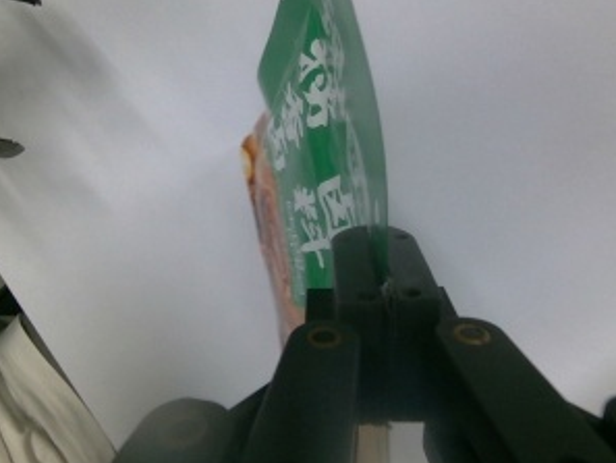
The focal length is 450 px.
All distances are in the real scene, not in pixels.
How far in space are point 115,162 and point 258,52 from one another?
4.98 inches

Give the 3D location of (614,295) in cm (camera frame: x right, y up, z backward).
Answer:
(17.0, -3.6, -23.9)

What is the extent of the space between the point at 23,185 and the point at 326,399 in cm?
36.1

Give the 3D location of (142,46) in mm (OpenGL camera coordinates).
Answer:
(-113, 126, -314)

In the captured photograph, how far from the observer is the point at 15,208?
0.347m

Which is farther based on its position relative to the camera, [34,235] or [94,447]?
[94,447]

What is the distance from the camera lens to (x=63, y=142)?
13.16 inches

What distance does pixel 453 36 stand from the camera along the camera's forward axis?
26.2cm

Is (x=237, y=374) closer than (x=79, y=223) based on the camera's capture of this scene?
Yes

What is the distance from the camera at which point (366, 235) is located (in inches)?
5.05

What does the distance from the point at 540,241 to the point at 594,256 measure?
0.096 ft

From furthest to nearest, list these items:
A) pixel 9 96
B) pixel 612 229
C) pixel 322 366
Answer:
pixel 9 96 → pixel 612 229 → pixel 322 366

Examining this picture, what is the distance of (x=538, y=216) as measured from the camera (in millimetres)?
250

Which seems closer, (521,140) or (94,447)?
(521,140)

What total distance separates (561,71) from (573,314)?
137 mm

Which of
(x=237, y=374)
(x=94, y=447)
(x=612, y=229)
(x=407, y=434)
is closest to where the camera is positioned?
(x=612, y=229)

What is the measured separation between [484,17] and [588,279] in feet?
0.527

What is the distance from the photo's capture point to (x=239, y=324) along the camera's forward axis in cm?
29.8

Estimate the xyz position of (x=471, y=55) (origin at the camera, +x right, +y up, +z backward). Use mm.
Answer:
(96, 103, -259)

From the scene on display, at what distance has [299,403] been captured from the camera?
2.28 inches

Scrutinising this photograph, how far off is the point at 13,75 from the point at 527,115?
1.181 feet

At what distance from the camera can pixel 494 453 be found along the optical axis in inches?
2.03

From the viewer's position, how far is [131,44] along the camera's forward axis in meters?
0.316
